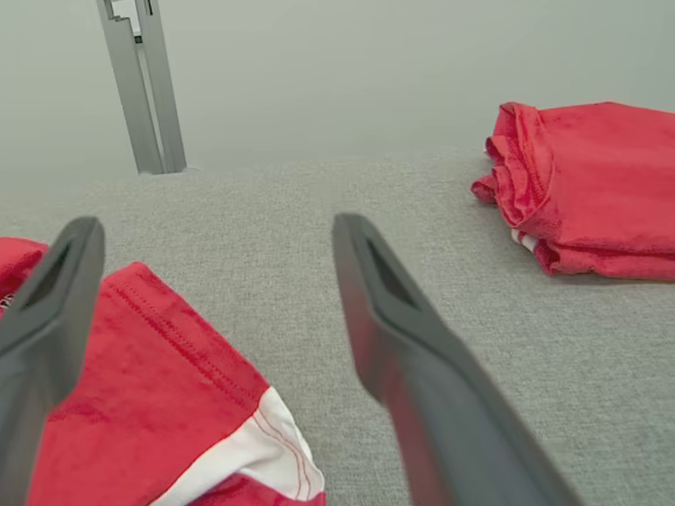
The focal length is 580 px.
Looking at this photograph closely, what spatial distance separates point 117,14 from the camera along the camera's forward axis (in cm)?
69.5

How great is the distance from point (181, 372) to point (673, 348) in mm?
228

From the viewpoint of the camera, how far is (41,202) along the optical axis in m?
0.46

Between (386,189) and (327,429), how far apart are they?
0.23 meters

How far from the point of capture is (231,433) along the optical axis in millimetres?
250

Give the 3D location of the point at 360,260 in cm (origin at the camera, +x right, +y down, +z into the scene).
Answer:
(0.4, 0.1, 10.1)

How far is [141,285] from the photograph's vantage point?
9.92 inches

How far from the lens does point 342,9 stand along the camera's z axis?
72.7cm

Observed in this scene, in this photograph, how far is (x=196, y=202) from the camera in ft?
1.47

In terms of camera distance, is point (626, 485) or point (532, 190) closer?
point (626, 485)

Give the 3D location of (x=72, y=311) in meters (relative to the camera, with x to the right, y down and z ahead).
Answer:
(-0.041, 0.010, 0.086)

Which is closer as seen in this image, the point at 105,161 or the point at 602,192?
the point at 602,192

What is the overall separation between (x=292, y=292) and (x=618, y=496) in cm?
17.1

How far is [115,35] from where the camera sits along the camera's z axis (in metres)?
0.71

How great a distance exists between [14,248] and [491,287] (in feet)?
0.85

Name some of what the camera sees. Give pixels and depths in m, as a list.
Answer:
- shorts (152, 422): 0.241 m

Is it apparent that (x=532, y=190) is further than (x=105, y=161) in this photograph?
No

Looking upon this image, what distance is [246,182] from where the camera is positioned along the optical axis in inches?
18.84
